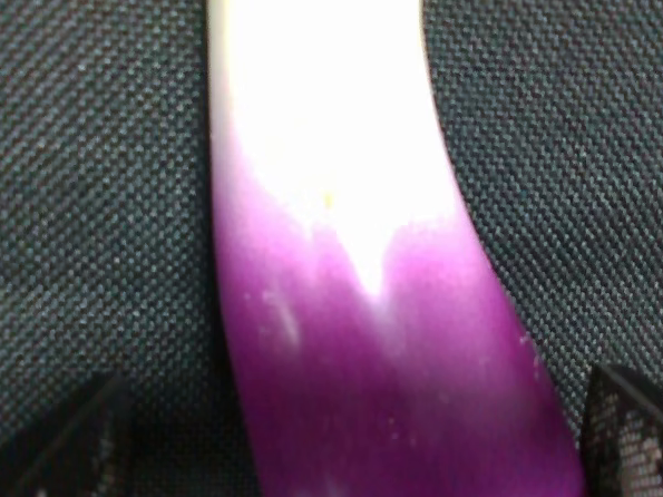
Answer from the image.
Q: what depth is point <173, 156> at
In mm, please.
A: It's roughly 117 mm from the lens.
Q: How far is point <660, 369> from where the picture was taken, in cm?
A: Approximately 14.0 cm.
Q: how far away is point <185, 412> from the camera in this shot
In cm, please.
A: About 12.9 cm from the camera.
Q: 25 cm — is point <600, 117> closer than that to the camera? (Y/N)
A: Y.
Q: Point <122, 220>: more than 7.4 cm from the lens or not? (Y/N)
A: Y.
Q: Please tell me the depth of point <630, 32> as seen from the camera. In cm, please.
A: Roughly 12.1 cm from the viewpoint.
